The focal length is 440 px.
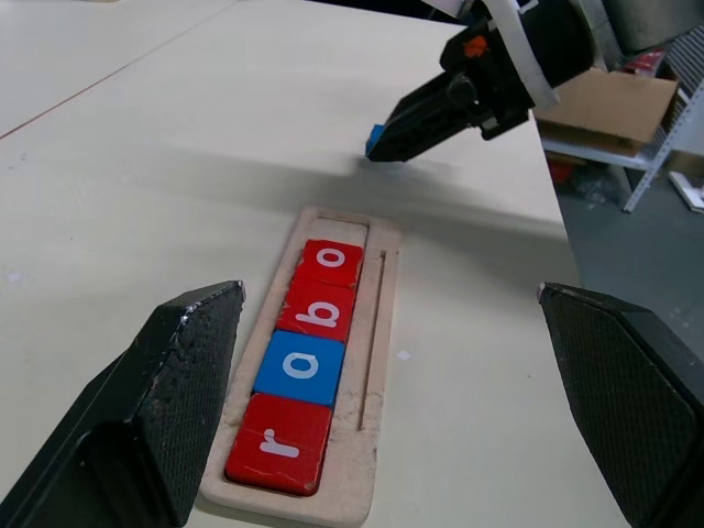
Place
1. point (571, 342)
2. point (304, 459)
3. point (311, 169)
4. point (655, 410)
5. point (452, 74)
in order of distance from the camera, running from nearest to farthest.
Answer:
point (655, 410) < point (571, 342) < point (304, 459) < point (452, 74) < point (311, 169)

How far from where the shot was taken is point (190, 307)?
0.075m

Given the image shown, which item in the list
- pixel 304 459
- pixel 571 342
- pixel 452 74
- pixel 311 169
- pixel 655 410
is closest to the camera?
pixel 655 410

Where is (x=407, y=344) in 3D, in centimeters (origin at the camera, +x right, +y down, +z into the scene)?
(2.6, 3.7, 20.5)

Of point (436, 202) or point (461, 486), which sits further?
point (436, 202)

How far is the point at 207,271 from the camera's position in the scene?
0.225 m

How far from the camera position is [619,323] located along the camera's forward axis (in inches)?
2.86

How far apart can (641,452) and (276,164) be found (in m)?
0.280

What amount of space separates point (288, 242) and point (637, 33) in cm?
20.1

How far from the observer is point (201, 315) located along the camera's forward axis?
7.8 centimetres

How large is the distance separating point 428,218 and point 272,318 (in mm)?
130

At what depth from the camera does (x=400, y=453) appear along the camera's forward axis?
16.6 centimetres

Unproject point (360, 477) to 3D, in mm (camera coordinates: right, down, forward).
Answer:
(3, 76, 154)

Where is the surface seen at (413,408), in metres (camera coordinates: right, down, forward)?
(0.025, 0.060, 0.181)

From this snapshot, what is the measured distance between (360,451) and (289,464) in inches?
1.08

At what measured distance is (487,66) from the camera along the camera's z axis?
0.237 metres

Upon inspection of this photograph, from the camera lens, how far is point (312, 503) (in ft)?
0.477

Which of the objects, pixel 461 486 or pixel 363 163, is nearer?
pixel 461 486

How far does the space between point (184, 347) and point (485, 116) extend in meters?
0.238

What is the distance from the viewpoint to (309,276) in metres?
0.218

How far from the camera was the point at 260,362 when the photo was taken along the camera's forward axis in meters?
0.182

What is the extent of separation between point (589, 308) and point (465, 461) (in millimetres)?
109

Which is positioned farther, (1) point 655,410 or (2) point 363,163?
(2) point 363,163
